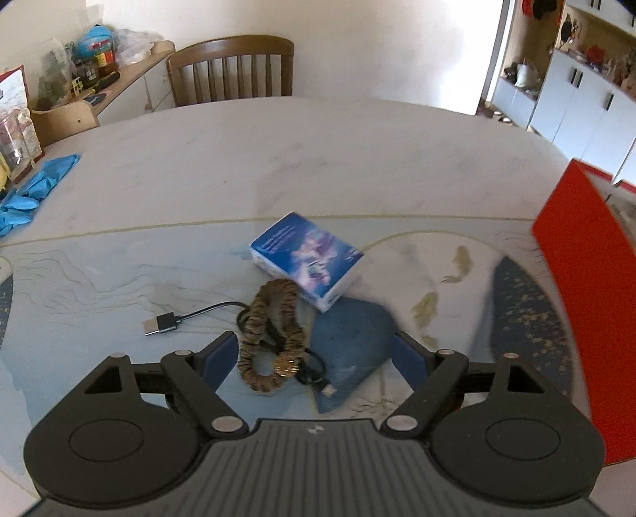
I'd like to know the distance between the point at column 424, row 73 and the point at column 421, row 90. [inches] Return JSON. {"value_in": 3.2}
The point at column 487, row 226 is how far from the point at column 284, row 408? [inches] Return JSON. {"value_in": 10.6}
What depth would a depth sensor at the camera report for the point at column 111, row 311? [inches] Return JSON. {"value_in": 8.4}
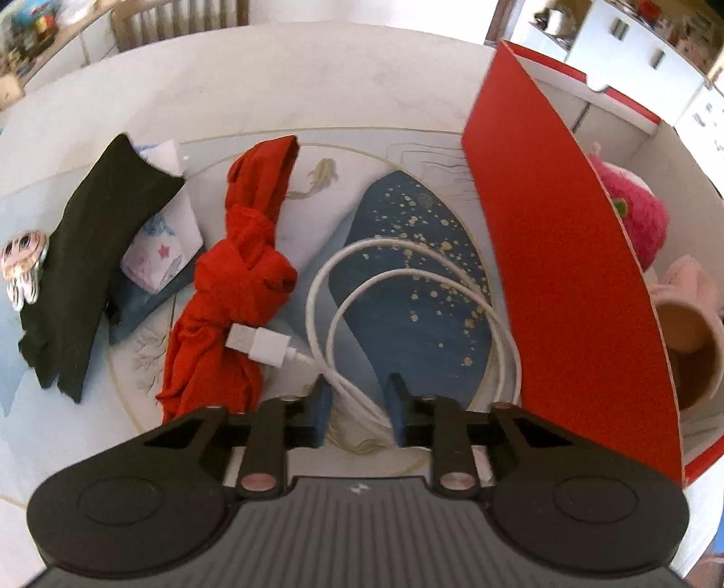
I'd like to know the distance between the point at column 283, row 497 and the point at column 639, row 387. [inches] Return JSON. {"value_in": 4.8}
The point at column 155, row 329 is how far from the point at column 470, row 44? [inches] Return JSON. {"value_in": 22.0}
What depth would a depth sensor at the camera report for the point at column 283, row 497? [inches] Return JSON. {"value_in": 2.1}
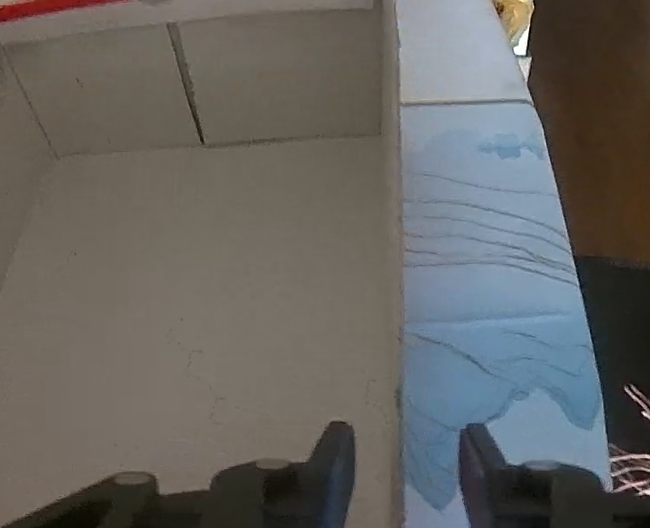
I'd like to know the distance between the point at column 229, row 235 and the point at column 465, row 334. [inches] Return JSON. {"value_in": 4.8}
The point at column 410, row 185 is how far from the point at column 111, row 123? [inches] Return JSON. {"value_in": 6.6}
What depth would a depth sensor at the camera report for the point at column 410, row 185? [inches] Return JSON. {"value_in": 12.7}
